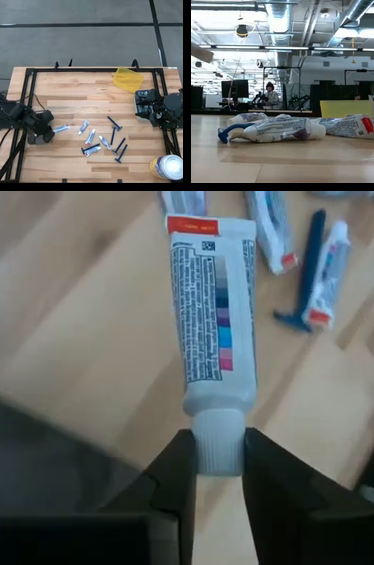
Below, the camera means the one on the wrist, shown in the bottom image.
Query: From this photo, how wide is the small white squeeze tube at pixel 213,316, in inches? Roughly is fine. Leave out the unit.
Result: 1
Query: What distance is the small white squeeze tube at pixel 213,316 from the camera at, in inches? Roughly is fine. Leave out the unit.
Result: 5
